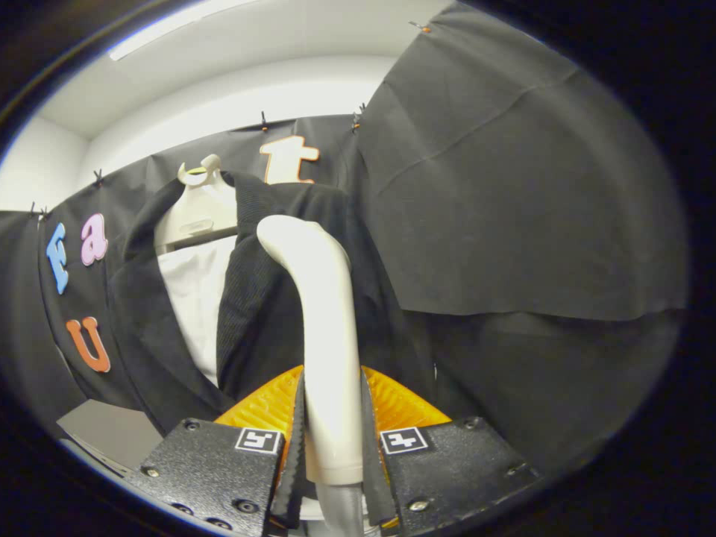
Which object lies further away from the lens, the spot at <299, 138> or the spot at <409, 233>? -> the spot at <299, 138>
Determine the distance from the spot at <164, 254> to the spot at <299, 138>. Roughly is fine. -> 31 inches
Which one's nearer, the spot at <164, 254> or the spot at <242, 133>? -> the spot at <164, 254>
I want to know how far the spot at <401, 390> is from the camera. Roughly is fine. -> 4 inches
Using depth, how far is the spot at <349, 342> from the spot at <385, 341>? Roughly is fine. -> 7 inches
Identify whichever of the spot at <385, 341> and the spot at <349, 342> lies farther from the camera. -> the spot at <385, 341>
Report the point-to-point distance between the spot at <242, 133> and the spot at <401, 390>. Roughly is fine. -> 41 inches
